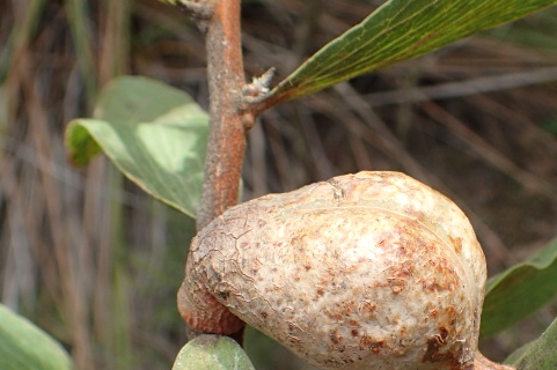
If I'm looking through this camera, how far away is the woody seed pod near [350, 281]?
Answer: Depth: 104mm.
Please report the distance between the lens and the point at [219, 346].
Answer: Around 117mm.
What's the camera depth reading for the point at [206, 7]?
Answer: About 123mm from the camera.
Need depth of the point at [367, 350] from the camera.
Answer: About 106mm from the camera.
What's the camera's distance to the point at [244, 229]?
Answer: 110mm, roughly.
